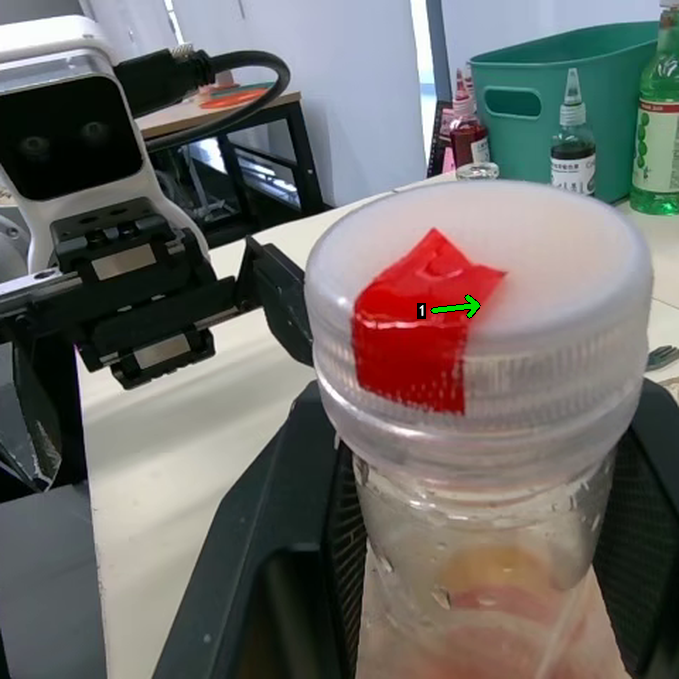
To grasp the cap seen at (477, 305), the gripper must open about 4 centimetres.
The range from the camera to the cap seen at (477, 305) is 6 centimetres.
